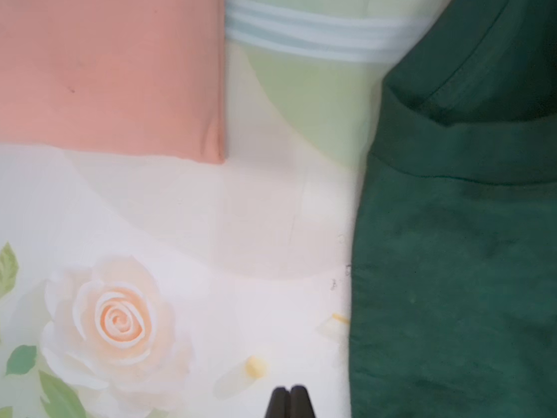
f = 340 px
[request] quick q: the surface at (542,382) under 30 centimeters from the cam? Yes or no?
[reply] Yes
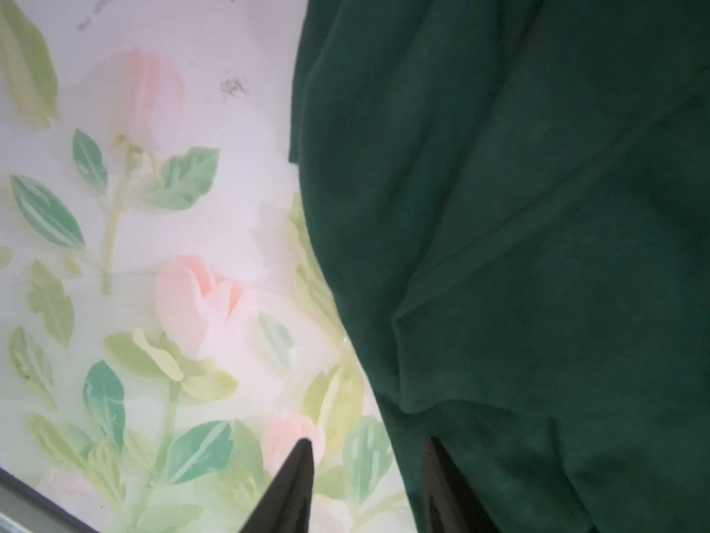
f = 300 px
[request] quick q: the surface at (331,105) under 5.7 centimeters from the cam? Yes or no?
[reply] No
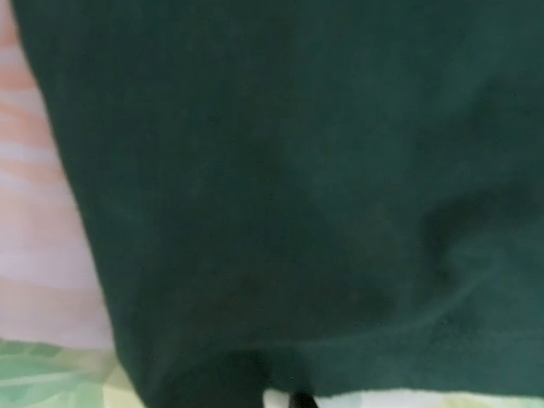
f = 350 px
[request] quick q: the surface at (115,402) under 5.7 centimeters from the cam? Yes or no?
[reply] No
